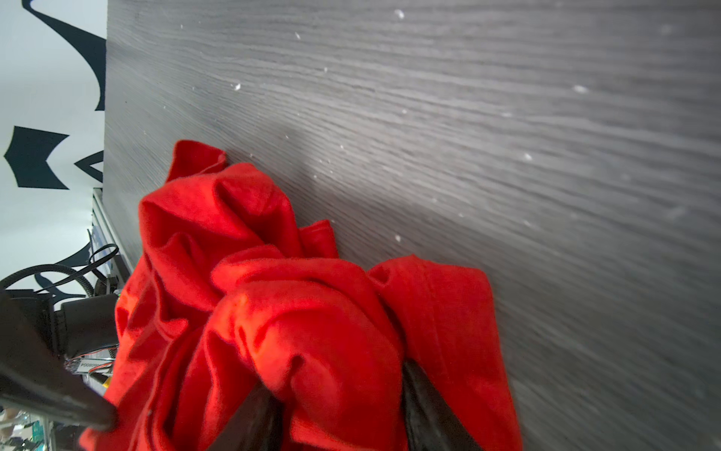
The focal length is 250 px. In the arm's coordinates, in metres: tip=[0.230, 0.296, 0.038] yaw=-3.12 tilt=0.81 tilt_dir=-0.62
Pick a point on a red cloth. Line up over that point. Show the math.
Red cloth: pixel (251, 267)
Going straight down, the gripper lands at: (376, 347)
Error right in the image: about -0.023 m
Error up in the image: about 0.038 m
Image right, in the arm's axes = (cos(yaw), sin(yaw)) = (cos(-3.12), sin(-3.12)) = (-1.000, -0.022)
Image up, in the arm's axes = (-sin(yaw), cos(yaw)) = (0.022, -1.000)
Move = error right * image right + error up * image up = -0.023 * (-1.000, -0.022) + 0.038 * (0.022, -1.000) = (0.024, -0.037) m
Goal = tip + move = (0.230, 0.296) + (0.024, -0.037) = (0.254, 0.259) m
Length of the move = sqrt(0.024^2 + (-0.037)^2) = 0.044 m
Lined up to begin with (within 0.02 m)? 0.044 >= 0.02, so no
